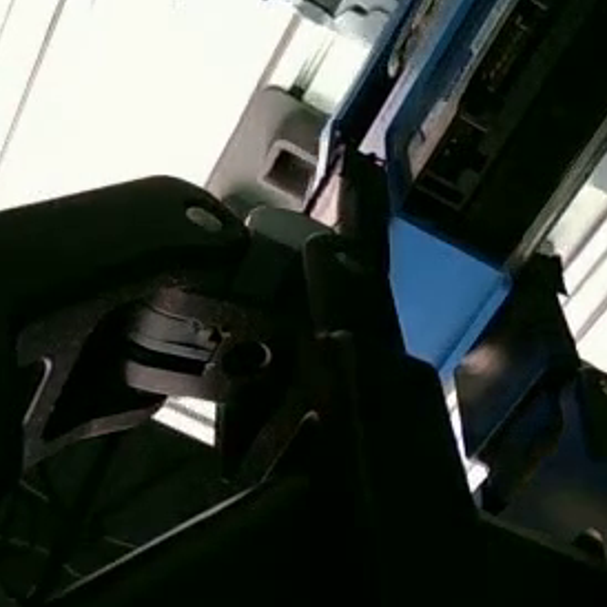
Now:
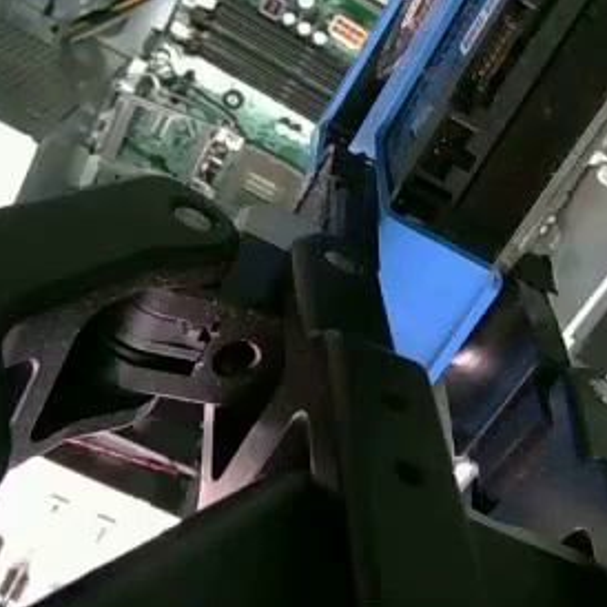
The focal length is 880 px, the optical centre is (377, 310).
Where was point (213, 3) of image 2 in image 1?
out of view
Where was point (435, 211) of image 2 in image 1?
moved
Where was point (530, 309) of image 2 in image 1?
moved
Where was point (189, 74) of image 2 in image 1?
out of view
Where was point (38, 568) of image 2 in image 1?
hidden
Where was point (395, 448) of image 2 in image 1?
on the gripper
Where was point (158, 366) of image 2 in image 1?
on the gripper
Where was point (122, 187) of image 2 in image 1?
on the gripper
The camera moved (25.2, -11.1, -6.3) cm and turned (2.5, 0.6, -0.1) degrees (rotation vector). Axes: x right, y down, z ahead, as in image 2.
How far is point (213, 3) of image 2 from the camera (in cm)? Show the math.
Match in image 1: out of view, so can't triangulate
Depth ≈ 44.6 cm
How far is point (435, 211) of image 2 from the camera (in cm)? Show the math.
Match in image 1: it moved, so can't triangulate
Depth ≈ 13.9 cm
